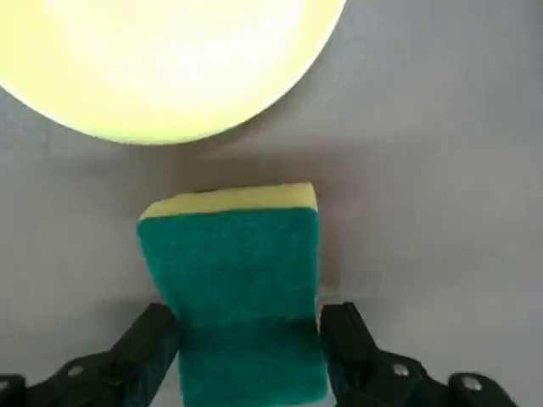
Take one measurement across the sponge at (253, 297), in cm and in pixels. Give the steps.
True size ≈ 5.6 cm
Edges: (168, 304), (315, 292)
Size in pixels = √((315 - 168)² + (304 - 292)²) = 147 px
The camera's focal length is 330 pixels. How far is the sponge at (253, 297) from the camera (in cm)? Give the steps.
Depth = focal length × true size / size in pixels = 330 × 5.6 / 147 = 12.6 cm
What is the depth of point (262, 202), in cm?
11.9
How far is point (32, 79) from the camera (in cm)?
9.9
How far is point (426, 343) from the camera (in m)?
0.175
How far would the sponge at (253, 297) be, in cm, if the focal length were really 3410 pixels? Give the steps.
Depth = focal length × true size / size in pixels = 3410 × 5.6 / 147 = 129.9 cm
